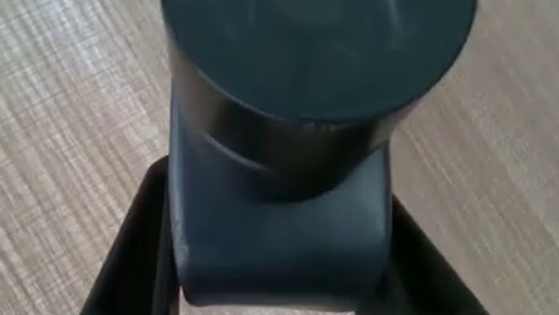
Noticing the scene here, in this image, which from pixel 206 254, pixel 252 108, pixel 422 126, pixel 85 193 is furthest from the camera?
pixel 422 126

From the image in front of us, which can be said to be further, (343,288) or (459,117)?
(459,117)

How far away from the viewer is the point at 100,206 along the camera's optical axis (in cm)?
16.4

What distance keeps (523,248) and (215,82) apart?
216mm

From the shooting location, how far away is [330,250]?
0.280ft

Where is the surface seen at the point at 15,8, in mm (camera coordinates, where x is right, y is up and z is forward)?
(-96, 54, 170)

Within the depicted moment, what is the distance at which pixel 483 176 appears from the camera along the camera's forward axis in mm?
232

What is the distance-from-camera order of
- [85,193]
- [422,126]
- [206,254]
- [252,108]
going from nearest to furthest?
[252,108]
[206,254]
[85,193]
[422,126]

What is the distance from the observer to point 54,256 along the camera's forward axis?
0.154 meters

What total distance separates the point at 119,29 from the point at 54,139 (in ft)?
0.164

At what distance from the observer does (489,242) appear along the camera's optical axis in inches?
8.85

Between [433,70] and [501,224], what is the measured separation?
0.192 meters

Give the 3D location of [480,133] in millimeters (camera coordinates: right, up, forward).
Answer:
(90, 10, 237)

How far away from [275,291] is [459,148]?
16.7 centimetres

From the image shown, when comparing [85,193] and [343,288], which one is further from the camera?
[85,193]

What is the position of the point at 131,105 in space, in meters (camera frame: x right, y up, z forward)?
(-0.055, 0.019, 0.178)

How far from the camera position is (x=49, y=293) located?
15.0 cm

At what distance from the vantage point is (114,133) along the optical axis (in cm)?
17.2

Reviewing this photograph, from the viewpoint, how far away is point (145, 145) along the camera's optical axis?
176 mm

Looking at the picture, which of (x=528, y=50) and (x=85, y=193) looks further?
(x=528, y=50)

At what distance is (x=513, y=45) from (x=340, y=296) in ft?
0.686

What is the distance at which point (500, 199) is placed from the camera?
0.232 meters

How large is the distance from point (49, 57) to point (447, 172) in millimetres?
171
